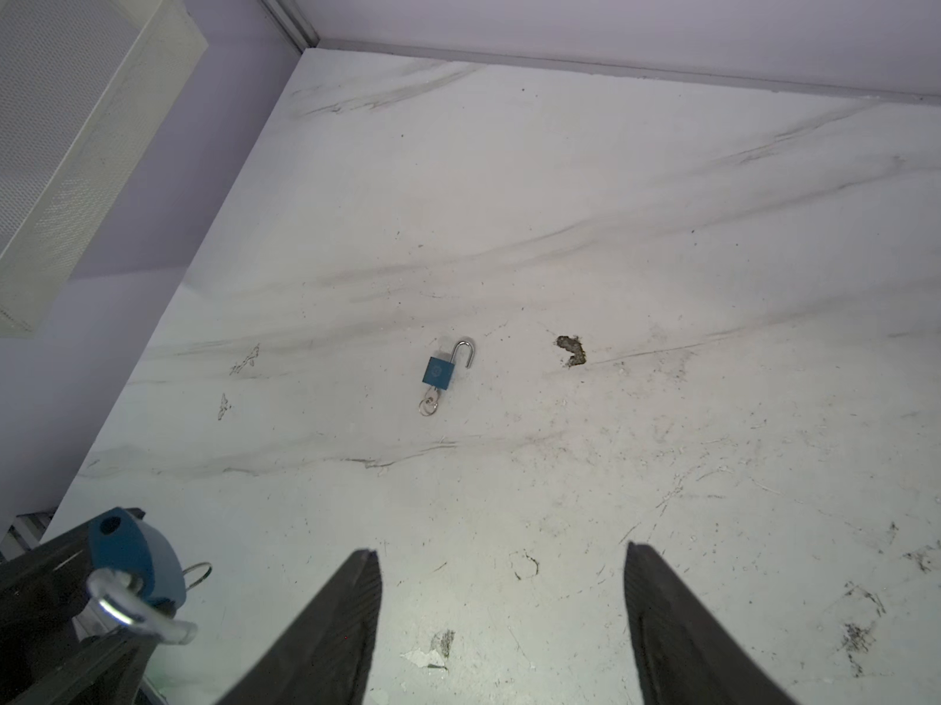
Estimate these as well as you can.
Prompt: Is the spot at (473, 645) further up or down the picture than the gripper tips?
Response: down

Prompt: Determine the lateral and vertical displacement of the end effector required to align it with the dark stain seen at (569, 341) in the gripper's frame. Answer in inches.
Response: right 2.7 in, down 2.8 in

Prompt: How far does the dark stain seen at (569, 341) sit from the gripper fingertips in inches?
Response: 10.6 in

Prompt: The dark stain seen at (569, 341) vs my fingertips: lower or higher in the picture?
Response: higher

